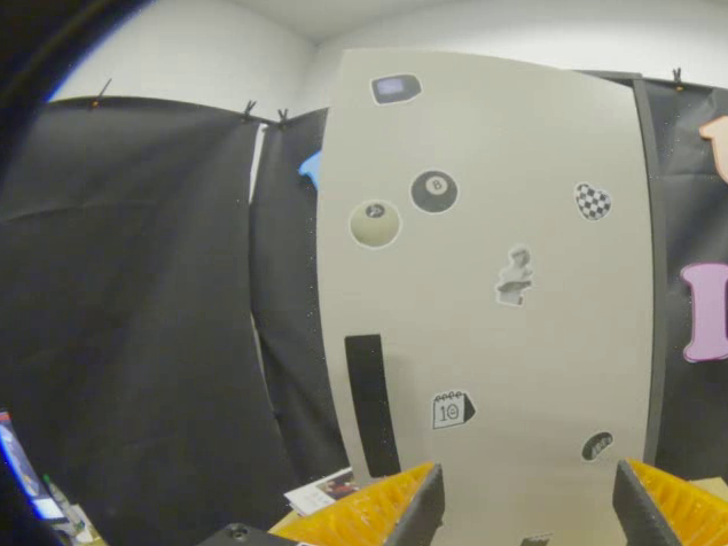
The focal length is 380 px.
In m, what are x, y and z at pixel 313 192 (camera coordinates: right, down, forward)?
(-0.170, -0.280, 1.136)

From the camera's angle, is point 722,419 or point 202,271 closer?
point 722,419

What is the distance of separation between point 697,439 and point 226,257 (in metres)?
1.55

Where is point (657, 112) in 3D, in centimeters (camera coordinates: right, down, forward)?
(73.1, -58.0, 73.7)

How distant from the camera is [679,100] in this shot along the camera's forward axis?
27.75 inches

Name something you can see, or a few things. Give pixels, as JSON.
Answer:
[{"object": "shoe cabinet", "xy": [491, 307]}]

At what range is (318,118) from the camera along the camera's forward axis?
1.19m

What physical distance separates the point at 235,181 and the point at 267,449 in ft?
3.20

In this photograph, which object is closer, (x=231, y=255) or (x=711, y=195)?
(x=711, y=195)

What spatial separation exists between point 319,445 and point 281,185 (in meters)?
0.93

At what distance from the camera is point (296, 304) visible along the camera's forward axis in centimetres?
111.4

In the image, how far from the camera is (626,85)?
0.36 meters

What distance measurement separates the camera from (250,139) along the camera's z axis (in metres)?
1.25

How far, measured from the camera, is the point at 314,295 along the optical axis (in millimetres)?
1083

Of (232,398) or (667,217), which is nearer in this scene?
(667,217)

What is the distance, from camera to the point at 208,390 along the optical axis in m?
1.02

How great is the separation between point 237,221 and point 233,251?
113mm

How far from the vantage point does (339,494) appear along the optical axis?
0.70 metres
